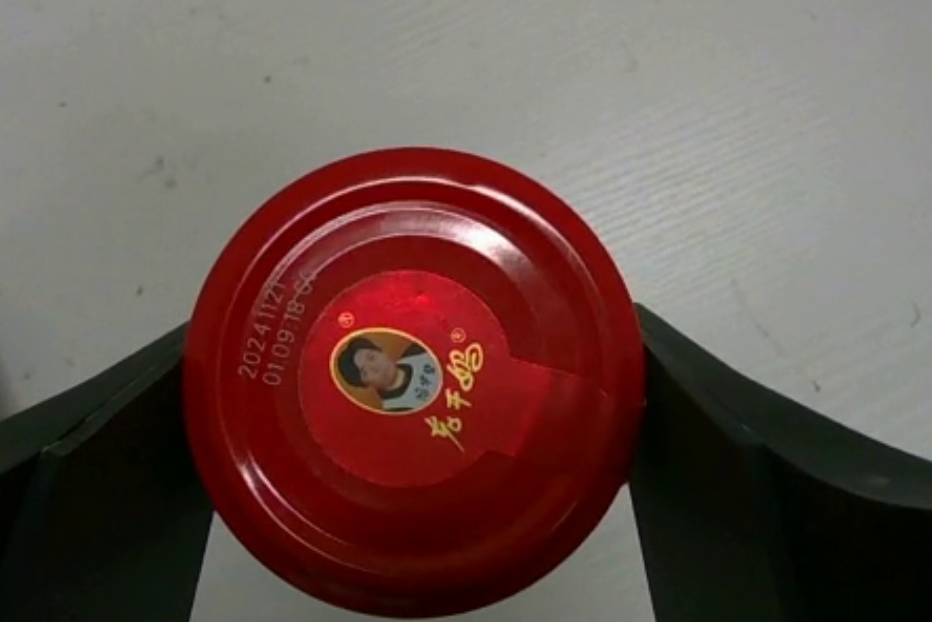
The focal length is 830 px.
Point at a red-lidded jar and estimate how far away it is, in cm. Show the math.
Location: (416, 347)
Opposite edges: (414, 150), (414, 614)
Span in pixels = 614 - 150 = 464 px
Real span ≈ 6.1 cm
Distance = focal length * real span / span in pixels = 830 * 6.1 / 464 = 10.9 cm
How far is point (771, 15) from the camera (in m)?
0.271
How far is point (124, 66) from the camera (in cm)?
27.8
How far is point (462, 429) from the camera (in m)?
0.107
